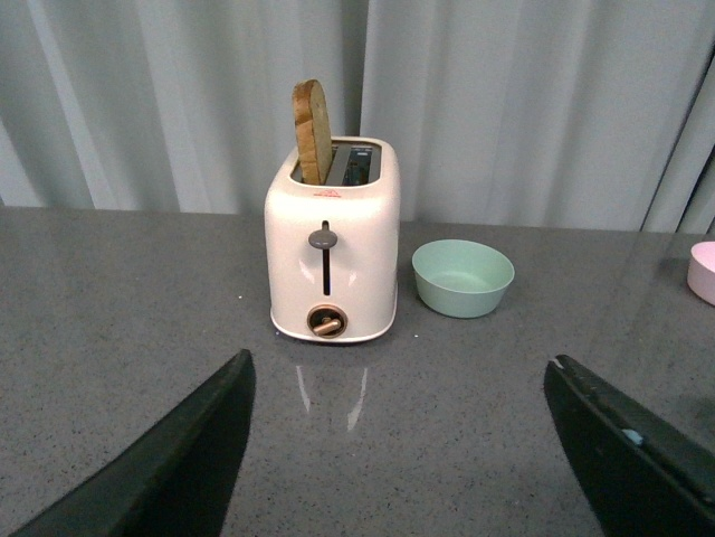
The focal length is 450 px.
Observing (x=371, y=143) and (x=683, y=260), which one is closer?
(x=371, y=143)

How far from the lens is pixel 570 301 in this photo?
0.552m

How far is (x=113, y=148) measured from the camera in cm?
69.5

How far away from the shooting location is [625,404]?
0.260ft

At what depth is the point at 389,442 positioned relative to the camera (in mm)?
368

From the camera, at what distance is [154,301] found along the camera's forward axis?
53.4cm

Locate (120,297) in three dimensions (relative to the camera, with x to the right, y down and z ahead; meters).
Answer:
(-0.289, 0.027, 0.540)

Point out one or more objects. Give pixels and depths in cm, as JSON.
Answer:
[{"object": "cream toaster", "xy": [333, 256], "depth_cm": 39.7}]

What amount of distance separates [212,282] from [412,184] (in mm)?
344

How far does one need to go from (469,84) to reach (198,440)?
645mm

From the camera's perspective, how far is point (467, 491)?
1.094ft

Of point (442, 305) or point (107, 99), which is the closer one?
point (442, 305)

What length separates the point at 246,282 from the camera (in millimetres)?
572

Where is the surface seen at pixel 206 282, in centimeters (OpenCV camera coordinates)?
(-19.4, 1.0, 57.2)

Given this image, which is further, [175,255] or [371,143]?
[175,255]

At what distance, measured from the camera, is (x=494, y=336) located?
48.9cm

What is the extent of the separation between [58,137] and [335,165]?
504mm

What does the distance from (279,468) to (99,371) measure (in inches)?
8.53
